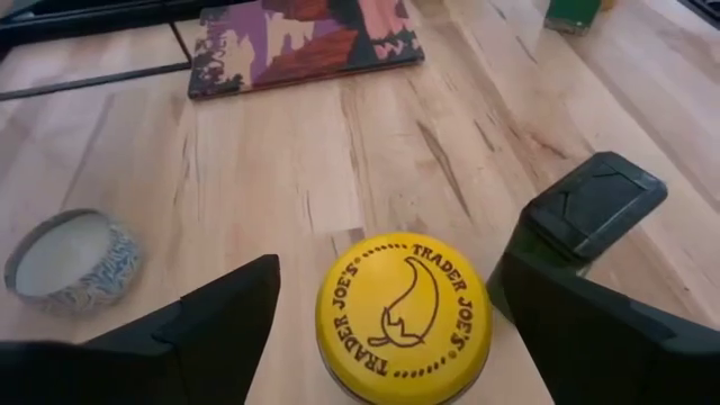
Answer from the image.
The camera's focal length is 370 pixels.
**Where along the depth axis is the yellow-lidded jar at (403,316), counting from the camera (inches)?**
3.7 in from the camera.

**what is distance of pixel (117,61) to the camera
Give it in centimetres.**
The depth is 37.9 cm.

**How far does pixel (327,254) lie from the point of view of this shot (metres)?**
Estimated at 0.230 m.

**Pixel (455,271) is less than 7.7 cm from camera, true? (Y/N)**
N

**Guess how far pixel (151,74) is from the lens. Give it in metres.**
Roughly 0.362 m.

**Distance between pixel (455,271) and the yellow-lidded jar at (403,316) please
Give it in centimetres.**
Approximately 1.9 cm.

